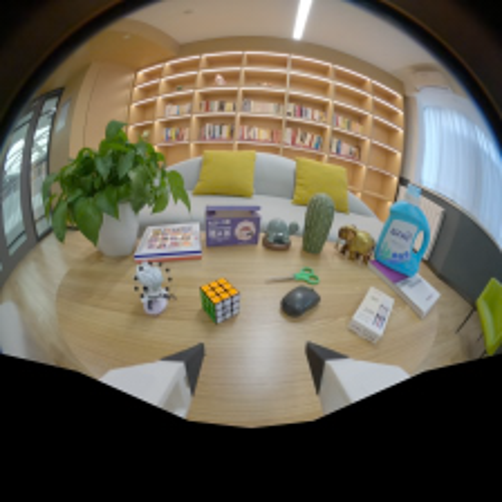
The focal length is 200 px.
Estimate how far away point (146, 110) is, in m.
2.043
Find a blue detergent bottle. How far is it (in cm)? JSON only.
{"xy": [406, 220], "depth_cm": 42.4}
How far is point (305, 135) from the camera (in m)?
2.107
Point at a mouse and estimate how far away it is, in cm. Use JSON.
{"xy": [299, 301], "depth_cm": 36.2}
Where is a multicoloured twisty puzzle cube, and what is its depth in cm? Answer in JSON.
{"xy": [220, 299], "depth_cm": 32.2}
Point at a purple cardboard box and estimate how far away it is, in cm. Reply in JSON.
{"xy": [225, 225], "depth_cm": 55.4}
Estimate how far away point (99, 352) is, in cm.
22.6
